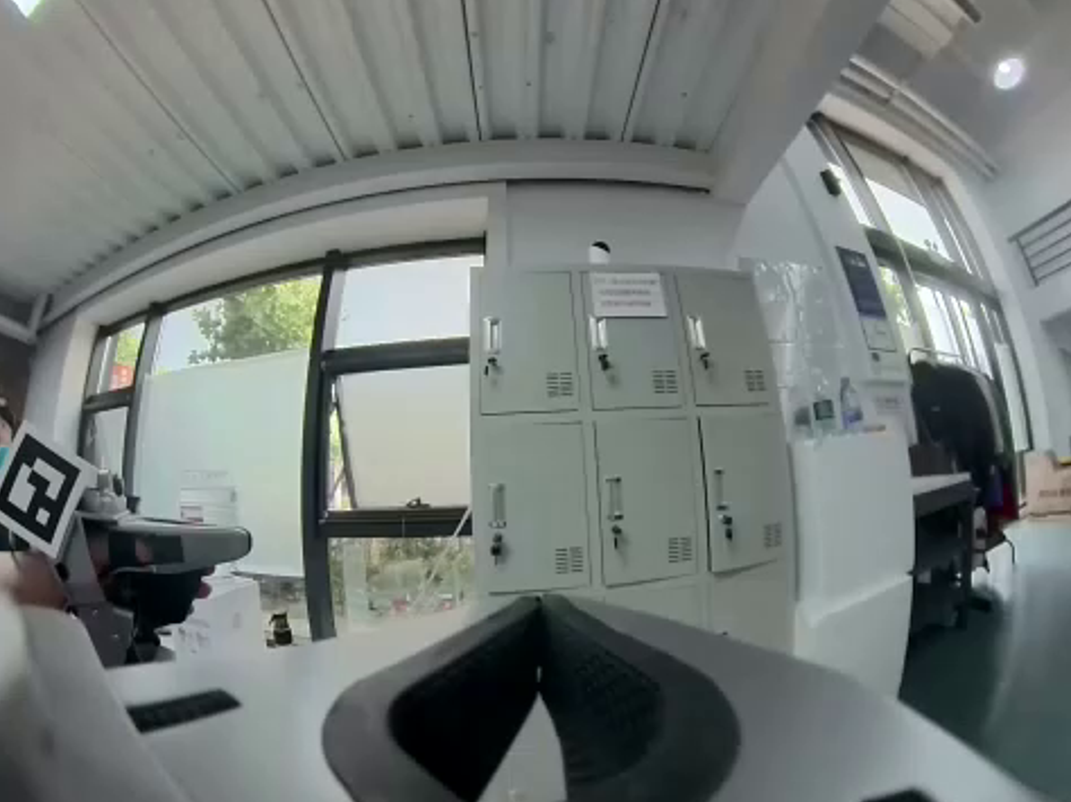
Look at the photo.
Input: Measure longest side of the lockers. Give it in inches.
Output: 17.4
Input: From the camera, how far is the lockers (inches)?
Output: 34.0
